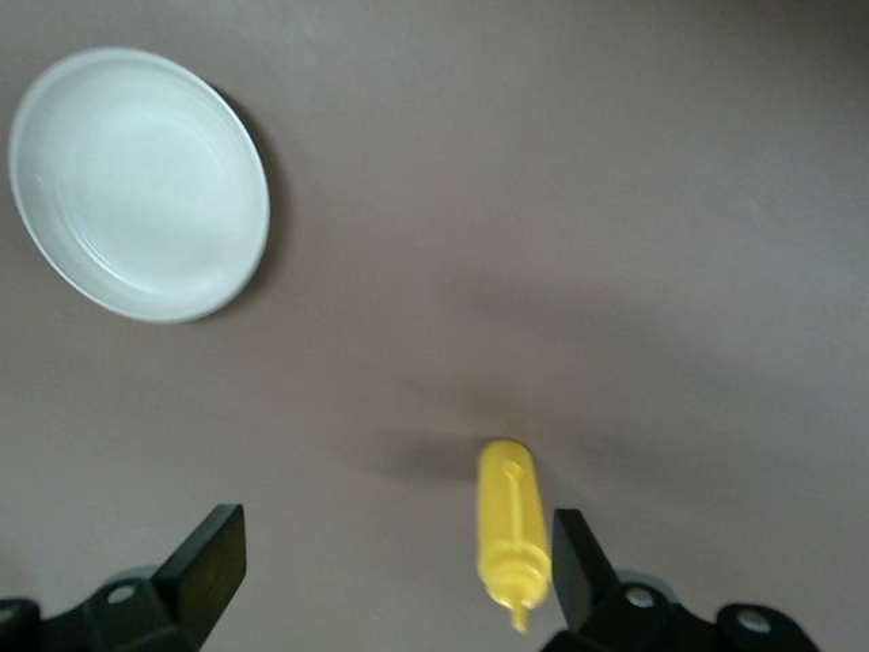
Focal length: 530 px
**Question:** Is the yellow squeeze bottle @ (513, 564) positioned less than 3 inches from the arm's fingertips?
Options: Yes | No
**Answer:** No

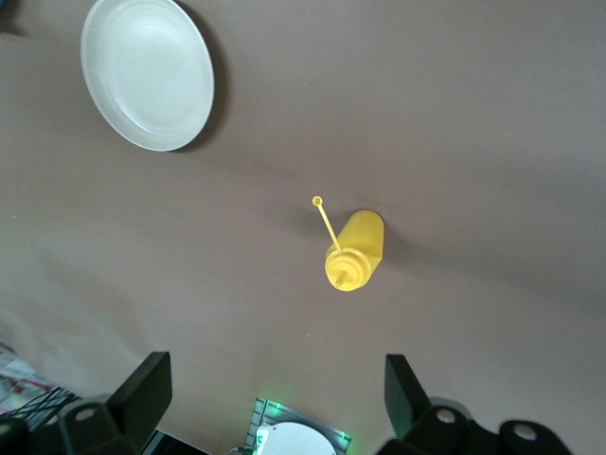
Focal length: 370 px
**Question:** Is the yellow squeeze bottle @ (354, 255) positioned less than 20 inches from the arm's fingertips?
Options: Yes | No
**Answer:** Yes

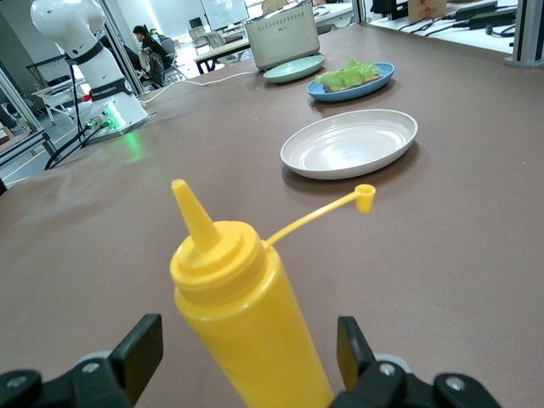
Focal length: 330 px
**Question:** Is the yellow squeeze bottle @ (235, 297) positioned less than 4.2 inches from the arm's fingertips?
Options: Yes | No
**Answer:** Yes

